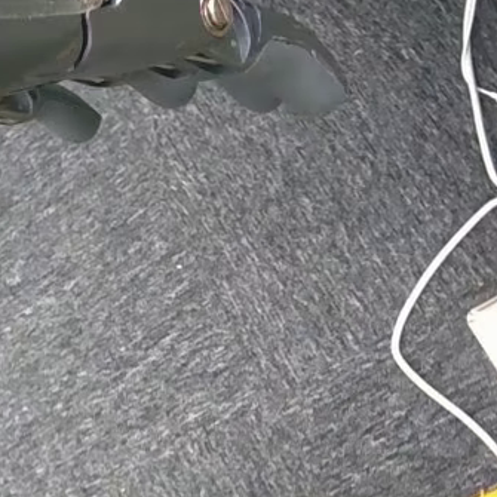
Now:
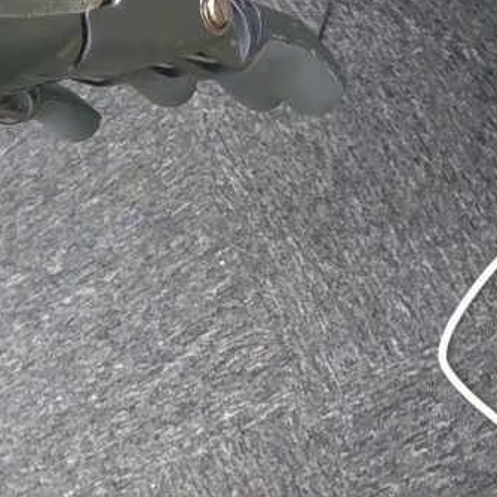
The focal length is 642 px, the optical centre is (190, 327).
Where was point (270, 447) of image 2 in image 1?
[235, 445]
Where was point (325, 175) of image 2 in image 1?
[275, 177]
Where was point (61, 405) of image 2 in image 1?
[27, 416]
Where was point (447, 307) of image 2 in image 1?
[397, 301]
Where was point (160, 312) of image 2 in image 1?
[121, 318]
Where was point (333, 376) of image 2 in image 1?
[292, 372]
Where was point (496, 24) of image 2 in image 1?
[431, 24]
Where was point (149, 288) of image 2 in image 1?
[108, 295]
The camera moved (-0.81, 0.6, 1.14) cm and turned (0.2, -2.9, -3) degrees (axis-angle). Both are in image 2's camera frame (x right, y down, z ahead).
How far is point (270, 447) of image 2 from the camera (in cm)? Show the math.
In image 1: (235, 445)
Lens distortion: small
Without the rotation = (235, 445) rotated by (-0.2, 2.9, 3) degrees = (261, 451)
Shift in x = 261 − 270 = -9 px, too small to triangulate
Depth by eye ≈ 65.9 cm
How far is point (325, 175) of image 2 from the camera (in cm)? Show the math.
In image 1: (275, 177)
Lens distortion: small
Without the rotation = (275, 177) rotated by (-0.2, 2.9, 3) degrees = (316, 184)
Shift in x = 316 − 325 = -9 px, too small to triangulate
Depth by eye ≈ 69.4 cm
